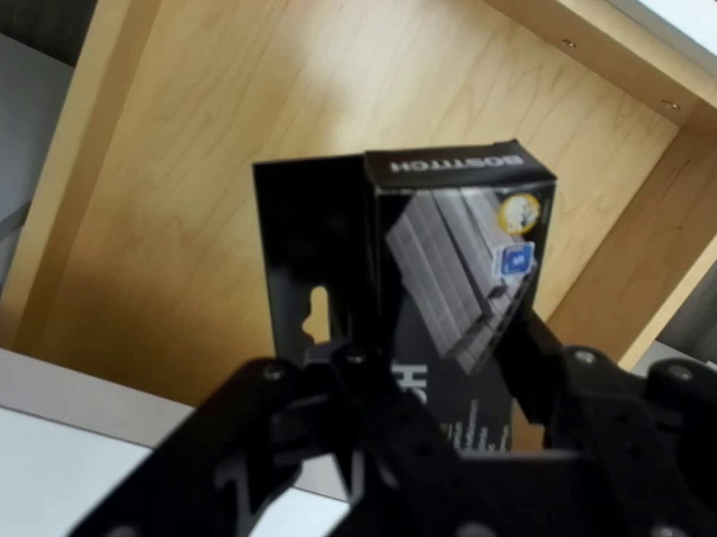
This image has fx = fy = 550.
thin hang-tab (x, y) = x=308, y=223
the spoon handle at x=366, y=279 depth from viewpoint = Not in frame
